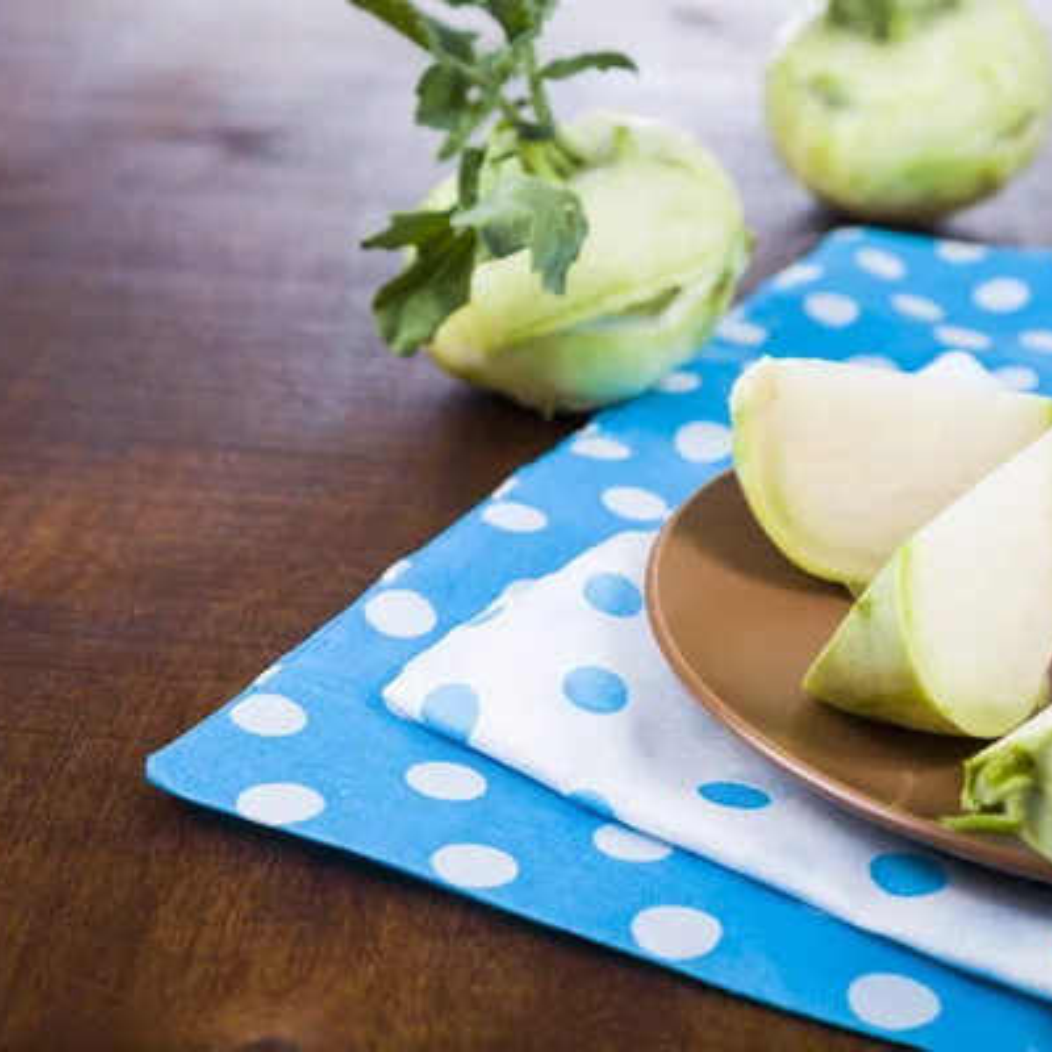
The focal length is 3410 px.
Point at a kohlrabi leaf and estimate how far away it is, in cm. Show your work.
Position in the image: (424, 280)
Edges: (398, 353), (445, 214)
Apparent size = sqrt((445 - 398)^2 + (353 - 214)^2) = 147 px
Actual size ≈ 3.8 cm
Depth = focal length * actual size / apparent size = 3410 * 3.8 / 147 = 88.1 cm
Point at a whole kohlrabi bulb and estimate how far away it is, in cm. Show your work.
Position in the image: (611, 277)
Edges: (493, 390), (719, 167)
Apparent size = sqrt((719 - 493)^2 + (390 - 167)^2) = 317 px
Actual size ≈ 8.6 cm
Depth = focal length * actual size / apparent size = 3410 * 8.6 / 317 = 92.5 cm
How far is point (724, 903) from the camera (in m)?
0.727
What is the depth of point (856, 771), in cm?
73.0
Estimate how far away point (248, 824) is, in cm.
75.0
